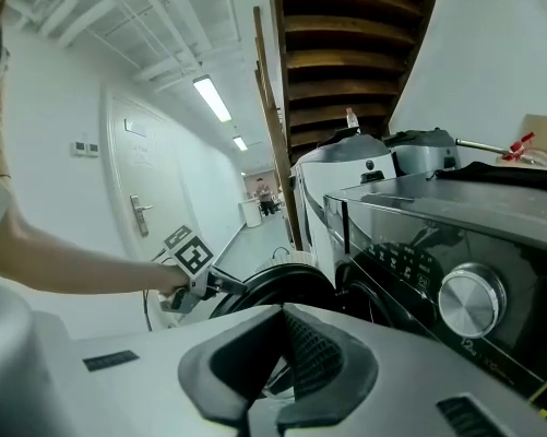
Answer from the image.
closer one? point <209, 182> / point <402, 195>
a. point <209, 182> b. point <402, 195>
b. point <402, 195>
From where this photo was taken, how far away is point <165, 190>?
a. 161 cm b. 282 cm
a. 161 cm
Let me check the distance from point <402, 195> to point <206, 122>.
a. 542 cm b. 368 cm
b. 368 cm
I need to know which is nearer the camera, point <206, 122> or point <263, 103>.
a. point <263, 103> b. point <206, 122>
a. point <263, 103>
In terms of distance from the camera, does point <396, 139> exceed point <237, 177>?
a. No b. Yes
a. No
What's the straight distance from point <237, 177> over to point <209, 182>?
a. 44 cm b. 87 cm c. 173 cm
c. 173 cm
